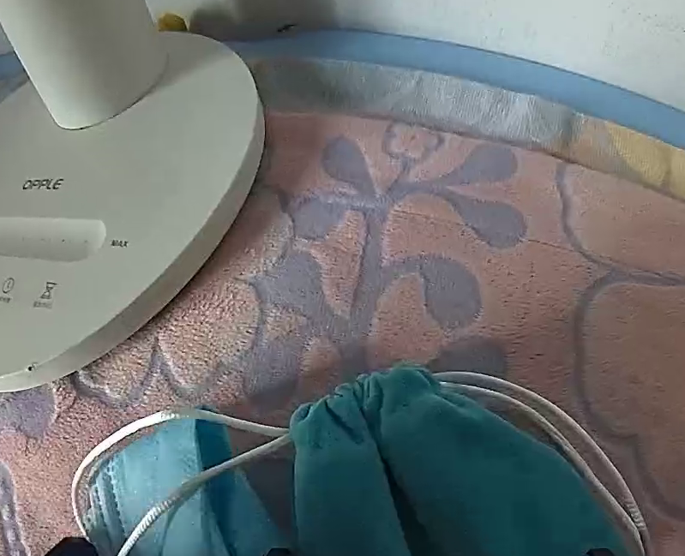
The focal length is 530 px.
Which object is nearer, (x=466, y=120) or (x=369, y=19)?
(x=466, y=120)

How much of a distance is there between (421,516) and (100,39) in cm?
17.5

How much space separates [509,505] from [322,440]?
41 millimetres

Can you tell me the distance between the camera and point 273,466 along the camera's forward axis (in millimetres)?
123

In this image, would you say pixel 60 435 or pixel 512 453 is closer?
pixel 512 453

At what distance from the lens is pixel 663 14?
147 millimetres

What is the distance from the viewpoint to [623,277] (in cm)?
13.7

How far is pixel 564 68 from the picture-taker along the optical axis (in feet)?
0.623

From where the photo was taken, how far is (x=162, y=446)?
11.6 centimetres

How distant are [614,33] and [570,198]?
0.076 m

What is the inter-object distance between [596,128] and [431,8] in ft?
0.260

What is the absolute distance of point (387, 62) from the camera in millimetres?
195

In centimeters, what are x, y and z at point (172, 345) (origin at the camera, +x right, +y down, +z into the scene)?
(-4.9, 1.7, 14.6)

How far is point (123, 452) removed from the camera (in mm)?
125

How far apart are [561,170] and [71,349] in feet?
0.511

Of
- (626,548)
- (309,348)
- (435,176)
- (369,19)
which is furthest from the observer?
(369,19)

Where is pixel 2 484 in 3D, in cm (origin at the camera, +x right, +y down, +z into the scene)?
(-11.5, 5.6, 13.8)

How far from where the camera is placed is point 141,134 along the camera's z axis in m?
0.170

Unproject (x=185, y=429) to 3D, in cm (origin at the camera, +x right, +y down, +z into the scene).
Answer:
(-3.7, 3.3, 11.5)

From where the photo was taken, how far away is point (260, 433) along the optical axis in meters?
0.122

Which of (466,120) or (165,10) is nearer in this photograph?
(466,120)

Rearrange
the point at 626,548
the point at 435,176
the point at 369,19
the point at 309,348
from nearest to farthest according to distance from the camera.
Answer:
the point at 626,548 → the point at 309,348 → the point at 435,176 → the point at 369,19

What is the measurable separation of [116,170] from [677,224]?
181mm
